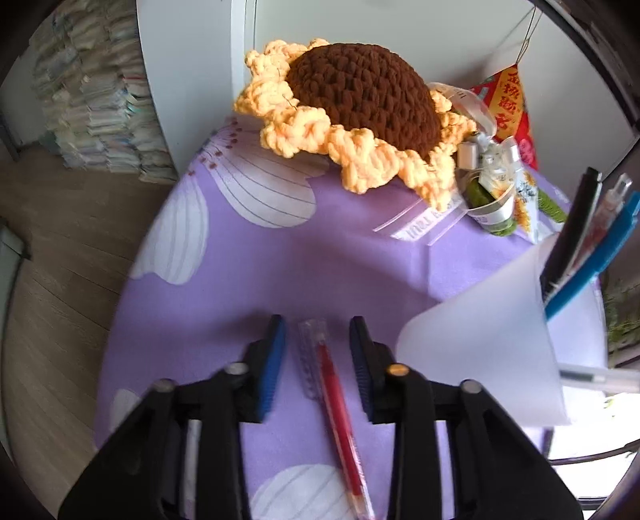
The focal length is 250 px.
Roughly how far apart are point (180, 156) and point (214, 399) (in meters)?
0.73

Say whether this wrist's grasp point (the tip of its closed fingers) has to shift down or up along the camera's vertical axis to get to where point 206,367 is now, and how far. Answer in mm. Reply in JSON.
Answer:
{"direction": "down", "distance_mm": 22}

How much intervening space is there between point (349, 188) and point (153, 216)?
840 mm

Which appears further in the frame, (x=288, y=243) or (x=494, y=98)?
(x=494, y=98)

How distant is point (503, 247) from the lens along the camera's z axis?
0.18m

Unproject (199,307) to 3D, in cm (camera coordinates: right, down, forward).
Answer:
(-6.8, 2.6, 12.4)

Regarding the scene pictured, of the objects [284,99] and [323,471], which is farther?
[284,99]

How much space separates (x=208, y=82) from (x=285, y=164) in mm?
418

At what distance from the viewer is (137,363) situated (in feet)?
0.33

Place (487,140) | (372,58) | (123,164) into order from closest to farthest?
(372,58) → (487,140) → (123,164)

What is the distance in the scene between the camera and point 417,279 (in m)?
0.15

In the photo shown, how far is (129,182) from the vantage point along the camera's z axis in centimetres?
74.2

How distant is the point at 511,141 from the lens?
0.14 metres

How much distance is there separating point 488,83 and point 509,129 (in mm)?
105

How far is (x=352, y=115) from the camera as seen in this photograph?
133 mm

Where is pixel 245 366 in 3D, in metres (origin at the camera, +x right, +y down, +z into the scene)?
(-0.027, 0.038, 0.079)

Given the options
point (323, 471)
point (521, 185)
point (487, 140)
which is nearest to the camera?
point (323, 471)

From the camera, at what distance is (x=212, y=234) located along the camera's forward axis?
0.14 metres

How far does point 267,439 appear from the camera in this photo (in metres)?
0.10

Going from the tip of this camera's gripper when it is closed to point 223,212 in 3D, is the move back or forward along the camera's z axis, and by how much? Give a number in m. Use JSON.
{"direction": "forward", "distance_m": 0.022}

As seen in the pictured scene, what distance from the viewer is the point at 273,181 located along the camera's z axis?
0.555 feet

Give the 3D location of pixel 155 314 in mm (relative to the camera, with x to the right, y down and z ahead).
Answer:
(-96, 31, 116)

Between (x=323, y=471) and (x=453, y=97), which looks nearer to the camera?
(x=323, y=471)

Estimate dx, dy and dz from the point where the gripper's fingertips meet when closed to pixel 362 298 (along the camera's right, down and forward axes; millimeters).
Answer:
(24, -13, 12)

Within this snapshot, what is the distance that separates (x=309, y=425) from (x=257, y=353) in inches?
2.19

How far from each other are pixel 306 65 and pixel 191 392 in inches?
8.12

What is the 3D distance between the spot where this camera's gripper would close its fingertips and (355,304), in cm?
2.4
